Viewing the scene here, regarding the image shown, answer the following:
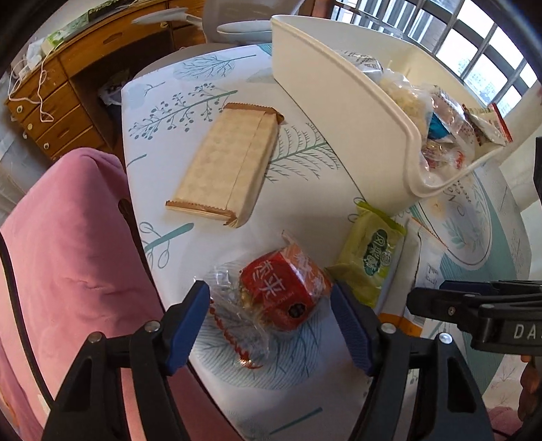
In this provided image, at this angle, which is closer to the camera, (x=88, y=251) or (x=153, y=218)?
(x=153, y=218)

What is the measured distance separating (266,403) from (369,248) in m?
0.133

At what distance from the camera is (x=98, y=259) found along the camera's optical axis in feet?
0.909

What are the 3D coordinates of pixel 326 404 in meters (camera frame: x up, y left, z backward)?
(-0.133, -0.041, -0.109)

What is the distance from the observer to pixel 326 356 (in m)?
0.124

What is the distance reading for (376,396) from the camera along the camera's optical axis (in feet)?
0.130

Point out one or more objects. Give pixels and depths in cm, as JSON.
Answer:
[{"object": "tan paper-wrapped flat pack", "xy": [226, 161], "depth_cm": 15.9}, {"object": "white plastic bin", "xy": [338, 109], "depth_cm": 15.1}, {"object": "leaf-patterned tablecloth", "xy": [206, 98], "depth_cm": 20.8}]

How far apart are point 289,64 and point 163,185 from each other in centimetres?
17.4

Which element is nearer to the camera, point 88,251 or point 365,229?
point 365,229

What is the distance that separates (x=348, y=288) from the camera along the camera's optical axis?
4.03 inches

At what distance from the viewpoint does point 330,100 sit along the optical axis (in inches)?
6.07

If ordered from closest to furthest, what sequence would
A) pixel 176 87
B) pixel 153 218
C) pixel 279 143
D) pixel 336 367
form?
pixel 336 367
pixel 153 218
pixel 279 143
pixel 176 87

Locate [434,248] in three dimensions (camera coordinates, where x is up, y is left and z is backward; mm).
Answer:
(-22, -143, -146)

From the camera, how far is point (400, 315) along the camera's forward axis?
0.400ft

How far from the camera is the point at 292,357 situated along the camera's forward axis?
0.123 meters

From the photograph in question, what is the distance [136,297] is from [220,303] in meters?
0.317

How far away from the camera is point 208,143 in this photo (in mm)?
167

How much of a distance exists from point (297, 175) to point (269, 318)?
11.6 centimetres
